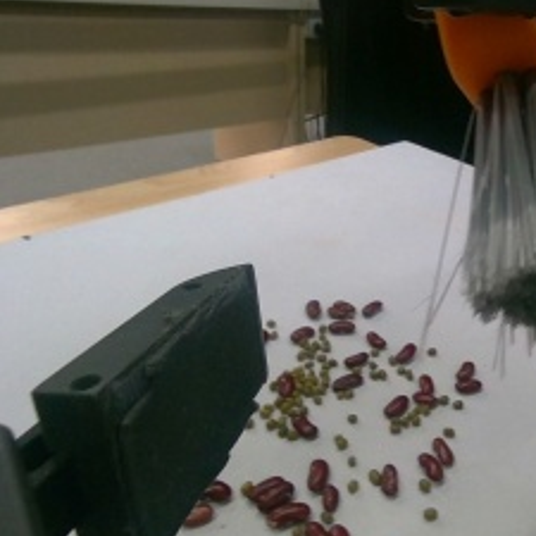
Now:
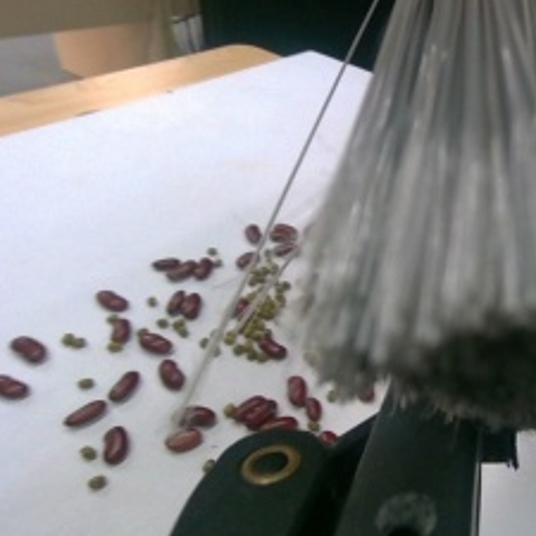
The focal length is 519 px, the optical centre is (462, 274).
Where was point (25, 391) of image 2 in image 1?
hidden
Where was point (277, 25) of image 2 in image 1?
[389, 119]
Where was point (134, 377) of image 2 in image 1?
hidden
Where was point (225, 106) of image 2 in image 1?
[316, 189]
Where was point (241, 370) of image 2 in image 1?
[270, 446]
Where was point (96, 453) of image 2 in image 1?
hidden
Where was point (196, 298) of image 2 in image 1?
hidden
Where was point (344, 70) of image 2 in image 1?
[431, 158]
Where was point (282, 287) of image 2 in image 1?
[328, 364]
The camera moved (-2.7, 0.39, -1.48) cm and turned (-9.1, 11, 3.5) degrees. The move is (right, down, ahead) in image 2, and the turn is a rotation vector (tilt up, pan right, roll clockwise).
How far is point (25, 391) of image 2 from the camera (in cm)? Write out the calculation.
Same point in image 1: hidden, so can't triangulate
Depth ~ 21.2 cm
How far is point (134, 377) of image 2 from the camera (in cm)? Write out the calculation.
Same point in image 1: hidden, so can't triangulate
Depth ~ 22.5 cm
